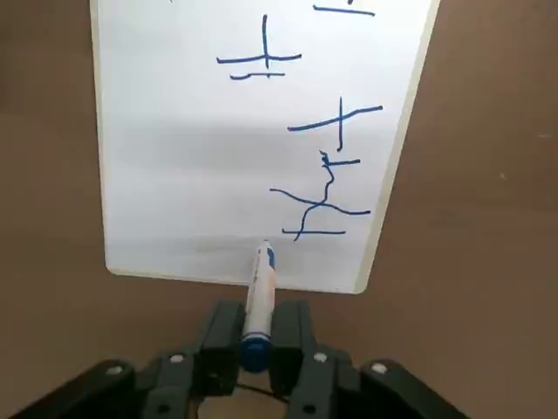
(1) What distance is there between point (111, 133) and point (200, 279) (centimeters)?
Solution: 13.3
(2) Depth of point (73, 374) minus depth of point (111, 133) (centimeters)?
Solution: 8.1
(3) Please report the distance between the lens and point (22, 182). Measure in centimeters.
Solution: 25.0
